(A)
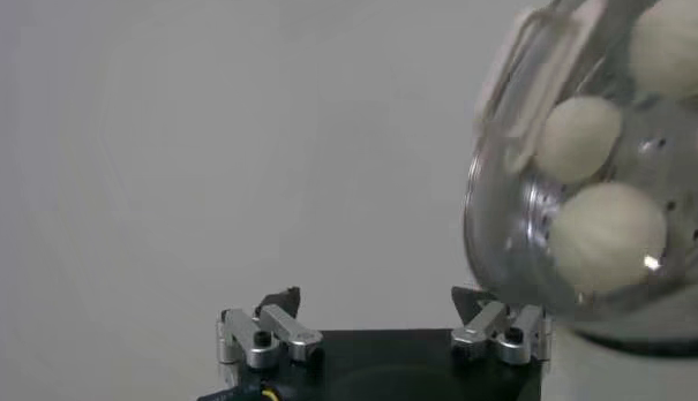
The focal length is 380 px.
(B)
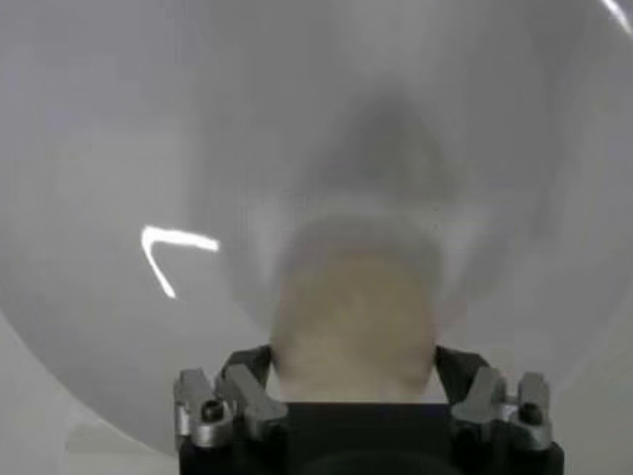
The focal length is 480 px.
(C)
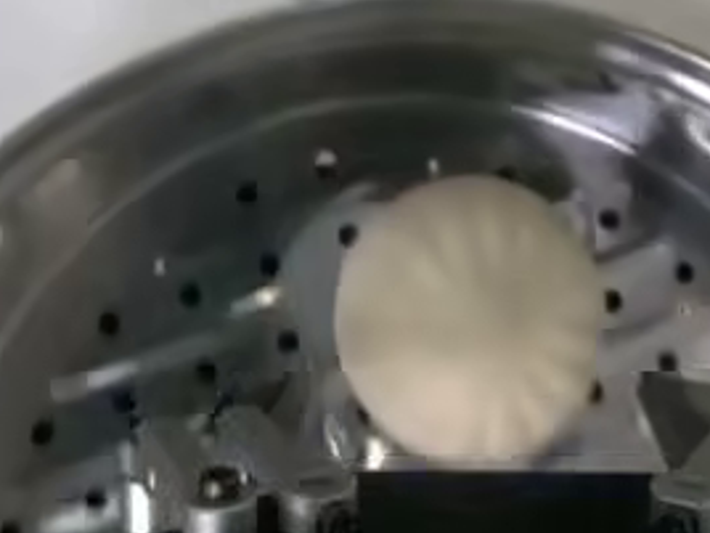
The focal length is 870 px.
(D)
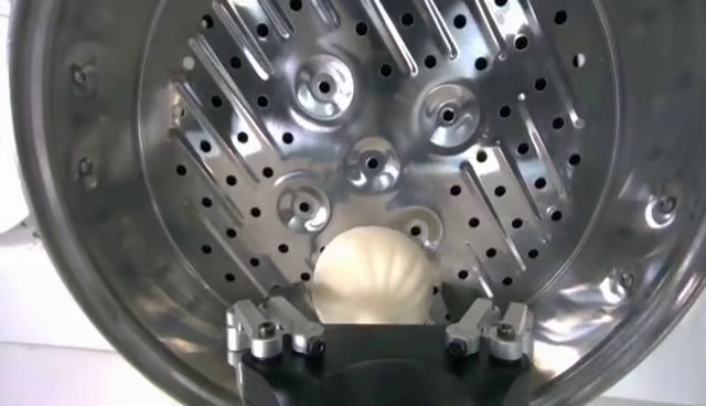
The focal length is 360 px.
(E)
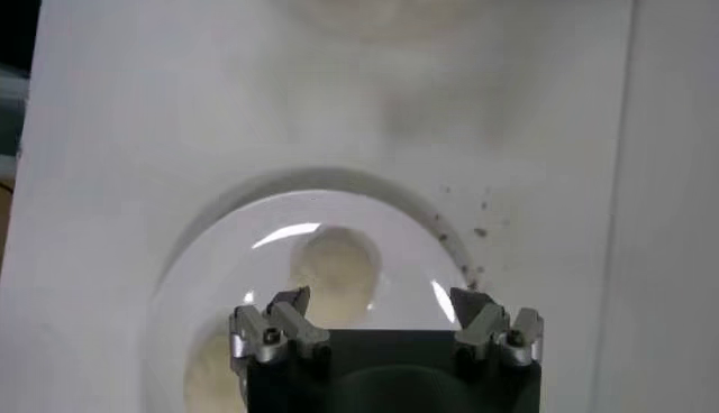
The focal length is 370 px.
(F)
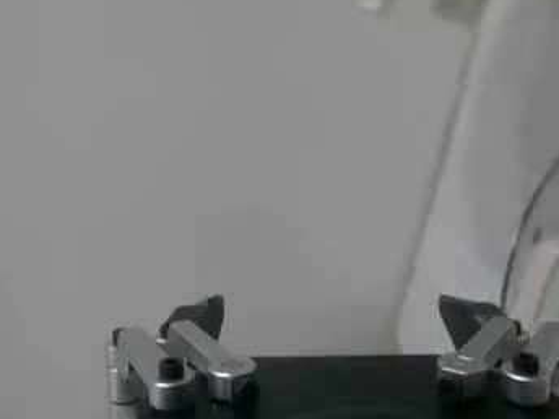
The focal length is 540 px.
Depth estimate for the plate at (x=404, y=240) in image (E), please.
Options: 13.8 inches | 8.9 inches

13.8 inches

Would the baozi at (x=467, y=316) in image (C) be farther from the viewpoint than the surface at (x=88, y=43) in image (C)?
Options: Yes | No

No

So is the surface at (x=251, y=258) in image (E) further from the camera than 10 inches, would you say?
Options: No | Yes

Yes

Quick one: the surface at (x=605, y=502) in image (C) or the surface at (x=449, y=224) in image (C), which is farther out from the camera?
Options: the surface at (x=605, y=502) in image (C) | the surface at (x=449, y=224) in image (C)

the surface at (x=449, y=224) in image (C)

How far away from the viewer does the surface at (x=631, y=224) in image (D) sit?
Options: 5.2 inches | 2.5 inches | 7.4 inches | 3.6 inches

7.4 inches

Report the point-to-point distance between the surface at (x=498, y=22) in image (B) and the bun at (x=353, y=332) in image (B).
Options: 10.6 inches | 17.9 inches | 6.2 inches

6.2 inches

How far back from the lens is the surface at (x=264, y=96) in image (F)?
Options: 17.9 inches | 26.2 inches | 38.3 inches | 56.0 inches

26.2 inches

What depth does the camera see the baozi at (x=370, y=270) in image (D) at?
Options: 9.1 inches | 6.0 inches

9.1 inches

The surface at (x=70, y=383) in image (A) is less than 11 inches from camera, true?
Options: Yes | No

No

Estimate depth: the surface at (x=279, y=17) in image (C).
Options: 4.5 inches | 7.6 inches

7.6 inches

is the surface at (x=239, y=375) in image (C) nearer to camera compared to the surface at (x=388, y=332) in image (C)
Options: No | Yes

No

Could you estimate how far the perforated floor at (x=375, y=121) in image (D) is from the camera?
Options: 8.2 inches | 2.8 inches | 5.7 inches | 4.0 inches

8.2 inches

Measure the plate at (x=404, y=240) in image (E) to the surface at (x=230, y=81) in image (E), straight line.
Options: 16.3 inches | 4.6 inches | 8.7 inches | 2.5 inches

8.7 inches

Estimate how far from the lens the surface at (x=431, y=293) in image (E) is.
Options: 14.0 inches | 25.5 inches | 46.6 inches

14.0 inches

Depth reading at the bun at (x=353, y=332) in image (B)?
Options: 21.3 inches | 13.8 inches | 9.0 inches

9.0 inches

